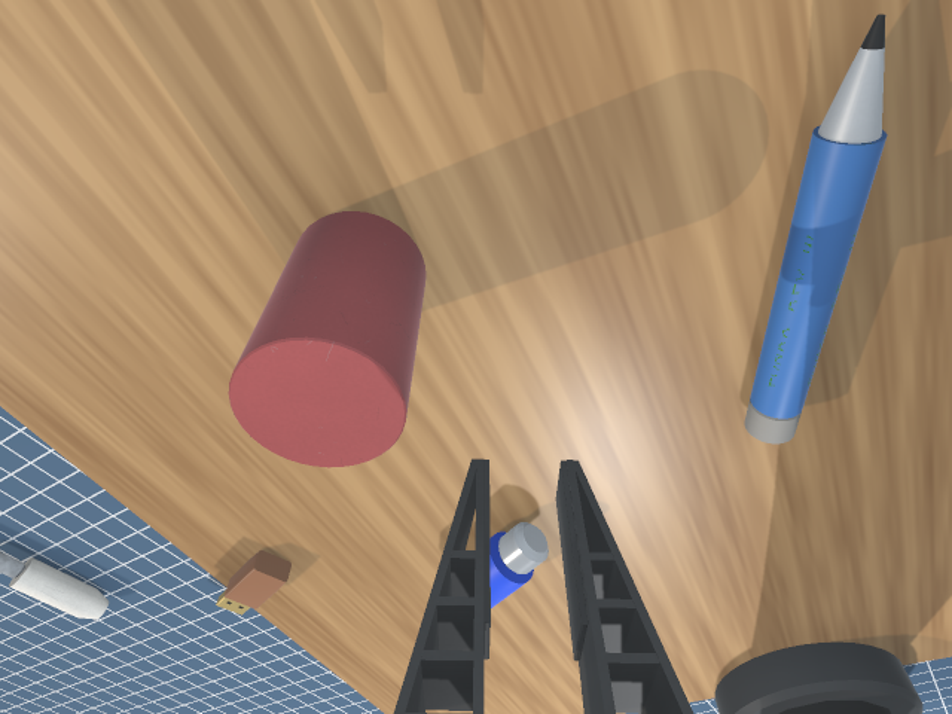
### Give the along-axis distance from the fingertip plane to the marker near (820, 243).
4.2 cm

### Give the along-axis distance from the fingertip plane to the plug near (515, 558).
4.0 cm

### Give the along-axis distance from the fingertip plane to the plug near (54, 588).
4.9 cm

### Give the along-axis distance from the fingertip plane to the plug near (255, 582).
4.8 cm

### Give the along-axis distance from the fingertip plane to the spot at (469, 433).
5.6 cm

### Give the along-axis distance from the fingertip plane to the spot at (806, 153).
5.5 cm

